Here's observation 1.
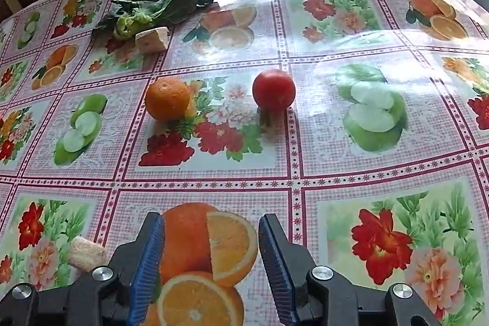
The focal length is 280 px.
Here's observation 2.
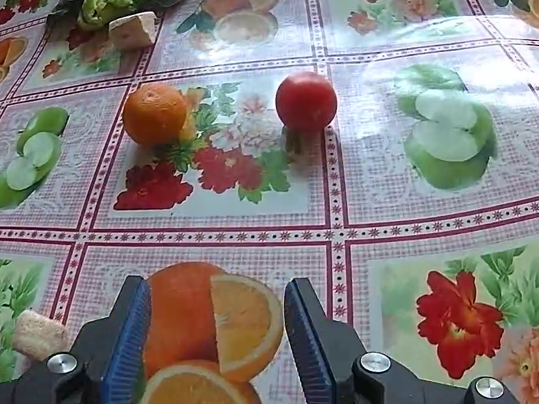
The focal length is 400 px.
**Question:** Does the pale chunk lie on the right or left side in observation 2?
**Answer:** left

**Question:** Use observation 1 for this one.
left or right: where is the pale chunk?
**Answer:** left

